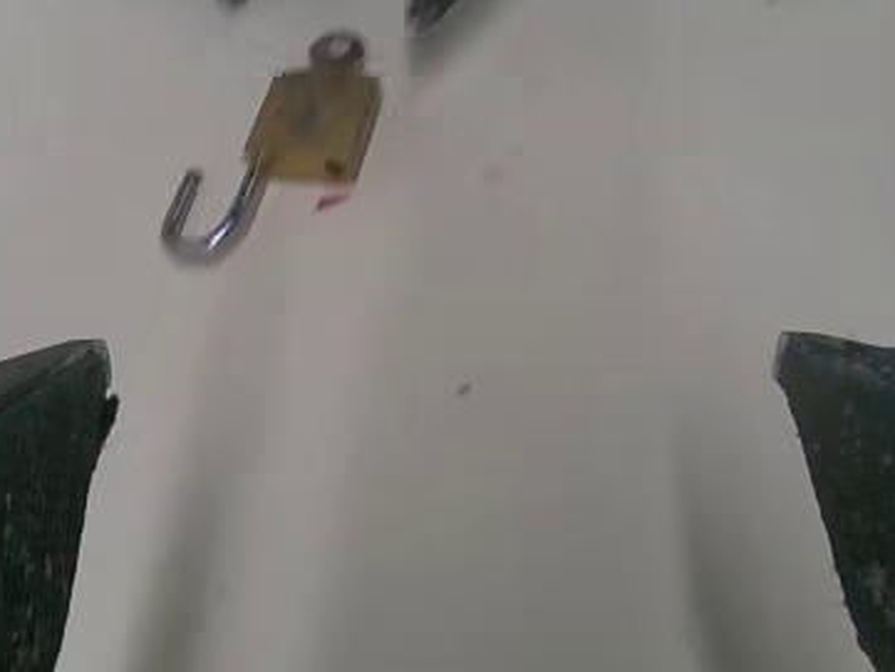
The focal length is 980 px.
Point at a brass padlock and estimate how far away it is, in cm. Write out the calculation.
Location: (311, 132)
Edge pixels: (191, 264), (366, 75)
Size in pixels = sqrt((366 - 191)^2 + (264 - 75)^2) = 258 px
Actual size ≈ 5.4 cm
Depth = focal length * actual size / size in pixels = 980 * 5.4 / 258 = 20.5 cm
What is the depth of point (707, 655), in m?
0.131
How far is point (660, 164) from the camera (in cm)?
18.0
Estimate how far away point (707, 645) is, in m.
0.132
